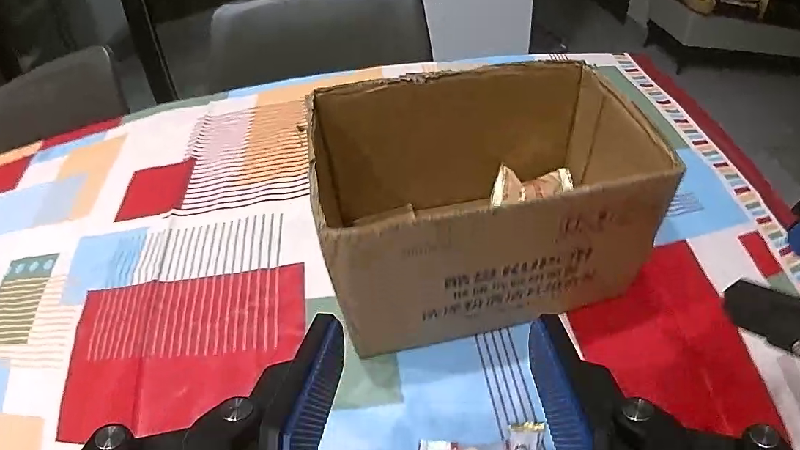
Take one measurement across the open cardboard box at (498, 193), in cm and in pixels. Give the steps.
Real span ≈ 20.6 cm
Endpoints: (474, 66), (524, 322)
Span in pixels = sqrt((524 - 474)^2 + (322 - 66)^2) = 261 px
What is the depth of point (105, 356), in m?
0.322
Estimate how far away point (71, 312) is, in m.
0.352
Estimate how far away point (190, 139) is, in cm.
55.0
